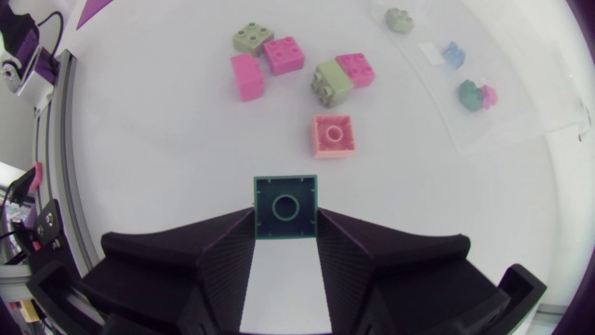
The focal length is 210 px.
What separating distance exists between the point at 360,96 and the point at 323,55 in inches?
2.39

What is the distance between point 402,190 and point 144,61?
1.062 feet

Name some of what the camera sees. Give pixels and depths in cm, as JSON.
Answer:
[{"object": "green brick", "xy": [284, 207], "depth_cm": 9.4}, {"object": "orange brick", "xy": [334, 137], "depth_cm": 17.0}]

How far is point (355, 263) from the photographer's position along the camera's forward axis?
0.167 ft

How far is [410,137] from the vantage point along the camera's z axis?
7.54 inches

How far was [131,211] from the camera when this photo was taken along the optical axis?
0.517 ft

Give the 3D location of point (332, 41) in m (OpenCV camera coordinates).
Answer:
(0.050, -0.134, 0.216)

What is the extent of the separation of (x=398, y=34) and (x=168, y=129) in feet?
1.013

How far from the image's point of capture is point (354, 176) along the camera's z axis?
178 mm

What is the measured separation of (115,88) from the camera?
188 mm

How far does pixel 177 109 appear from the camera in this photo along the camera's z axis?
0.185 metres

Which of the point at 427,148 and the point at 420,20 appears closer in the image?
the point at 427,148

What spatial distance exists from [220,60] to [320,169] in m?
0.153

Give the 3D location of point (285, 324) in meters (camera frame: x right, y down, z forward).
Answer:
(-0.003, 0.146, 0.143)

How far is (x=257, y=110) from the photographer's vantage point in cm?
18.8

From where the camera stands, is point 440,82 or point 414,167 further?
point 440,82

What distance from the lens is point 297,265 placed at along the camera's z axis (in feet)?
0.516

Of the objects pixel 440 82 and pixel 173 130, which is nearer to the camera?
pixel 173 130
